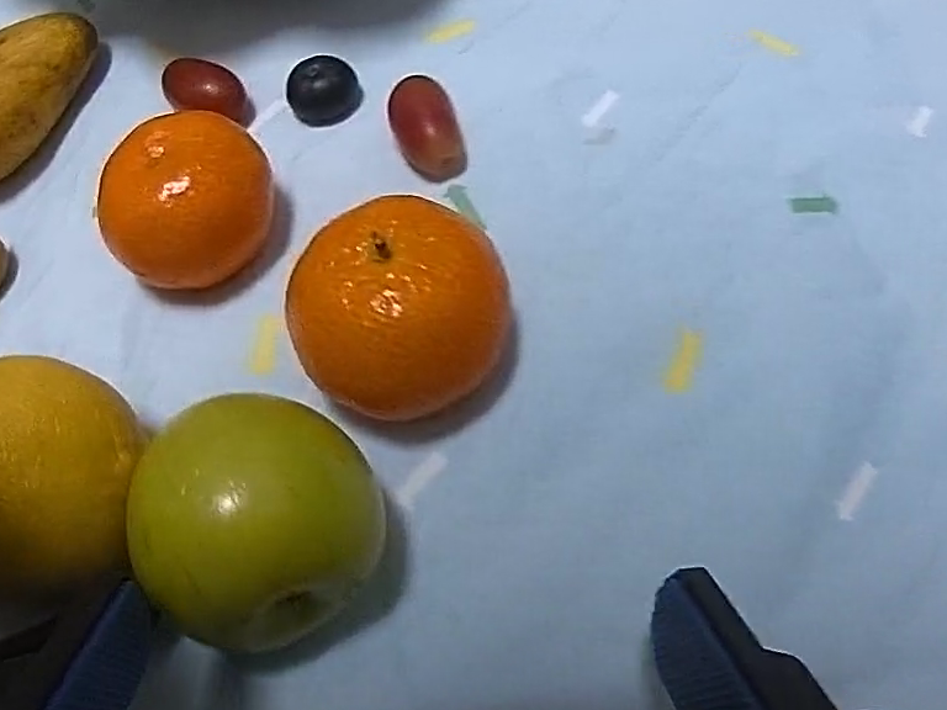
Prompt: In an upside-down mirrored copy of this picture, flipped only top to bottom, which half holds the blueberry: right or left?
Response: left

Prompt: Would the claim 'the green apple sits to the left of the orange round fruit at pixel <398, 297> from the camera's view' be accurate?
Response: yes

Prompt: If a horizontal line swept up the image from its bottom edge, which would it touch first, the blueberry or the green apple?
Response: the green apple

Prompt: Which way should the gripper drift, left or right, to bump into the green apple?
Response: left

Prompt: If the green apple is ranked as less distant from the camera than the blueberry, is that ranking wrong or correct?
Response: correct

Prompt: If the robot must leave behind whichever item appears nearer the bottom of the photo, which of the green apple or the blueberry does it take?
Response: the blueberry

